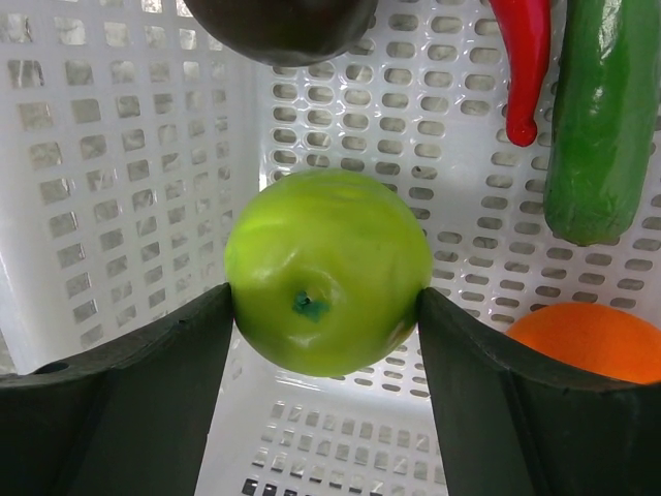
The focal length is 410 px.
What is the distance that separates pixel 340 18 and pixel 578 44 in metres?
0.07

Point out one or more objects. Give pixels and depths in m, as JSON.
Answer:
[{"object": "white basket", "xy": [103, 155], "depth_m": 0.125}, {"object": "green apple", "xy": [325, 271], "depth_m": 0.124}]

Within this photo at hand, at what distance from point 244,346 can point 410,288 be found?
124 mm

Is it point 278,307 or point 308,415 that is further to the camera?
point 308,415

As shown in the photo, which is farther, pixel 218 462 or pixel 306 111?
pixel 218 462

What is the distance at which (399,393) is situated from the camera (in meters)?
0.23

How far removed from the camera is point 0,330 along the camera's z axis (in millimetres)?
121

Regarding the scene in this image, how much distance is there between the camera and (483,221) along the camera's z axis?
177 millimetres

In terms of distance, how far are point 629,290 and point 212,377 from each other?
0.17 m

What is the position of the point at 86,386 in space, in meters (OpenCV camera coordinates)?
(-0.041, 0.023, 0.065)

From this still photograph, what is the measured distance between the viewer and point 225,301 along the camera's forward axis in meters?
0.14

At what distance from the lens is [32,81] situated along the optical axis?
10.3 centimetres

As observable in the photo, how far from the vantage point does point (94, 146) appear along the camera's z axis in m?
0.12

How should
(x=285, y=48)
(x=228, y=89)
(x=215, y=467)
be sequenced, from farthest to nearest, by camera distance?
(x=215, y=467), (x=228, y=89), (x=285, y=48)

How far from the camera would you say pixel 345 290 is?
0.12m

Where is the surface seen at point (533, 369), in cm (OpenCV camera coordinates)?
(3.6, 2.3, 7.5)

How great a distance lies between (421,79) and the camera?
0.521 feet
